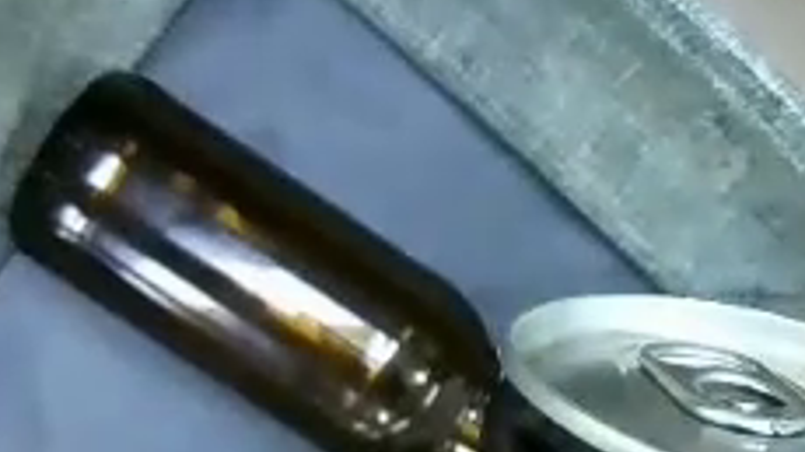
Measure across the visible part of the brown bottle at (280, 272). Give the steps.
Actual span ≈ 5.1 cm
Endpoints: (211, 377), (325, 205)
Apparent span = √((325 - 211)² + (377 - 205)²) = 206 px
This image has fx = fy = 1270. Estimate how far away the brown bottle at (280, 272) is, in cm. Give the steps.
Depth = focal length × actual span / apparent span = 1270 × 5.1 / 206 = 31.4 cm
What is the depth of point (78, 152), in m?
0.292
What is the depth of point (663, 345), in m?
0.139
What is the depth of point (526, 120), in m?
0.334
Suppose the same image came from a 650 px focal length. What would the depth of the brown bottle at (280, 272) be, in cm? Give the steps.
Depth = focal length × actual span / apparent span = 650 × 5.1 / 206 = 16.1 cm
